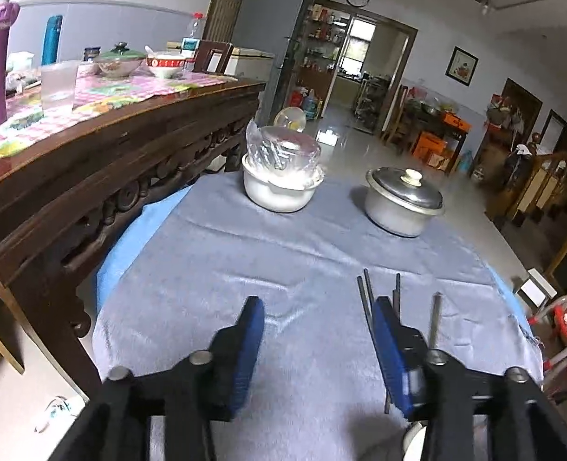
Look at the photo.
**Question:** how much behind point <233, 302> is point <204, 90>
[m] Leave out the unit.
**Answer:** 0.20

**Question:** What is the distance between the camera and point <187, 13>, in m? Leave out the unit.
**Answer:** 1.64

**Question:** Need depth of point <470, 44> from the camera. [m] Leave out the unit.
**Answer:** 3.19

